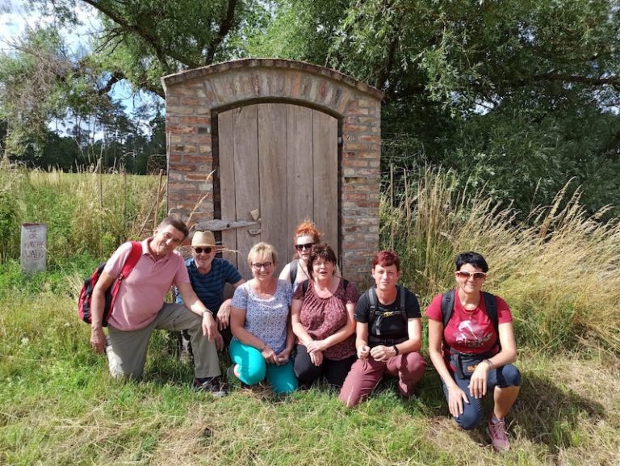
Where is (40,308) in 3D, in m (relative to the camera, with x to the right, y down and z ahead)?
(-2.31, 0.64, 3.63)

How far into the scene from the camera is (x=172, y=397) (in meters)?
2.87

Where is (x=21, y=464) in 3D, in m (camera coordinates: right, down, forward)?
(-1.52, 1.22, 2.22)

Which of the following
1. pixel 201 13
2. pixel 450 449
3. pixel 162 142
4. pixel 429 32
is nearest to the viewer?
pixel 450 449

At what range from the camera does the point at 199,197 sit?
3.90 metres

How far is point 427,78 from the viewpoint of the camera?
679 cm

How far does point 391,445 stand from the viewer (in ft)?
8.16

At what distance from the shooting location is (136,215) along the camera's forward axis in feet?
17.5

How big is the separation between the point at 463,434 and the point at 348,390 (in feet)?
2.55

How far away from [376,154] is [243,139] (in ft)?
4.56

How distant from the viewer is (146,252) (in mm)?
3018

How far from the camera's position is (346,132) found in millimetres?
4285

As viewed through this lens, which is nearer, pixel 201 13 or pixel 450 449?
pixel 450 449

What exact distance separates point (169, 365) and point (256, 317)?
818 mm

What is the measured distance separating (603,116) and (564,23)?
202 centimetres

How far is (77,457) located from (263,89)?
10.4ft

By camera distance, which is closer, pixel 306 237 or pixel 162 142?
pixel 306 237

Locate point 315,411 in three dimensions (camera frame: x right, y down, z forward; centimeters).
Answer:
(3, 118, 279)

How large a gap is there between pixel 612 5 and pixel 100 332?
305 inches

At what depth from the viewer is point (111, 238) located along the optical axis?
5.00 m

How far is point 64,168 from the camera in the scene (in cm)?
993

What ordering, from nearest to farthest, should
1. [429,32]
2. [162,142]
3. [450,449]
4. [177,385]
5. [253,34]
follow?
[450,449], [177,385], [429,32], [253,34], [162,142]
